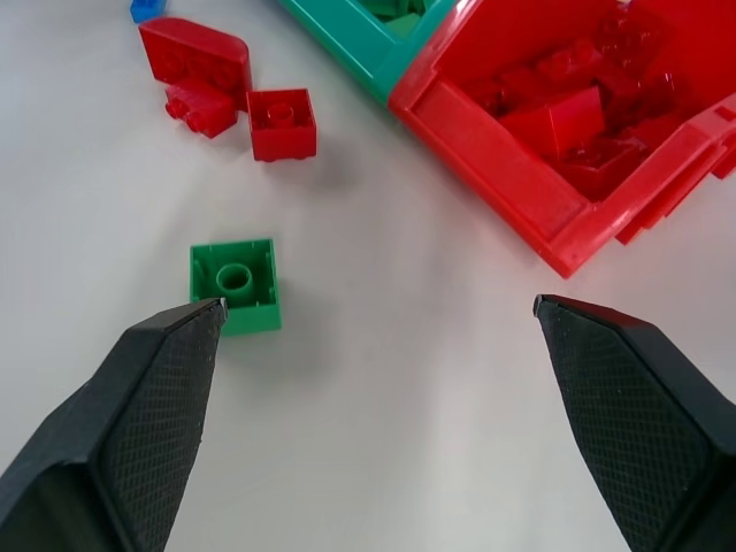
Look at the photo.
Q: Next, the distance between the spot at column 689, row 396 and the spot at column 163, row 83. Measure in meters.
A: 0.275 m
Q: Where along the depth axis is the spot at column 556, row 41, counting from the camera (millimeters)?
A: 244 mm
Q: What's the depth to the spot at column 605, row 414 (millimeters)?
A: 76 mm
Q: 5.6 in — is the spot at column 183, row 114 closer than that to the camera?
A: nope
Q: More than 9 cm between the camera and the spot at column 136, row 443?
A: nope
